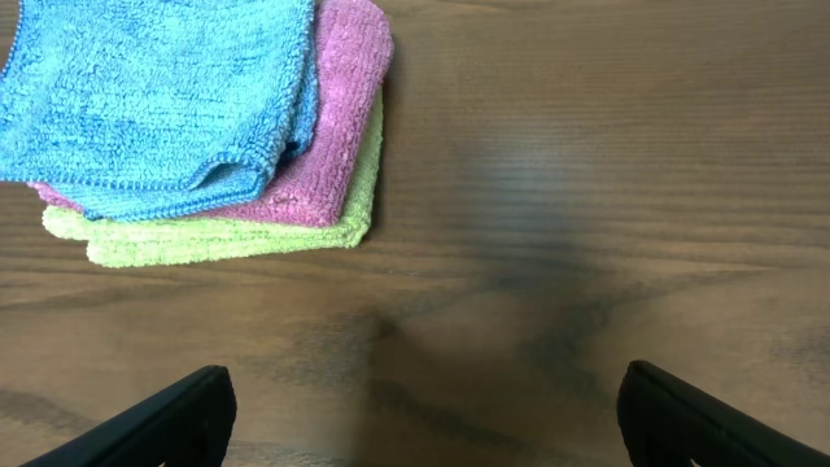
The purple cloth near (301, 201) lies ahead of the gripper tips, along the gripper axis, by 8.8 centimeters.
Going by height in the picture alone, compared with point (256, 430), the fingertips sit higher.
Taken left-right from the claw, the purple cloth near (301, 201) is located 4.7 centimeters to the left.
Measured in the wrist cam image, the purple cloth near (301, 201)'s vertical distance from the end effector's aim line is 0.9 centimeters up.
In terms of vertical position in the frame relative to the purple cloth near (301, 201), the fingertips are further down.
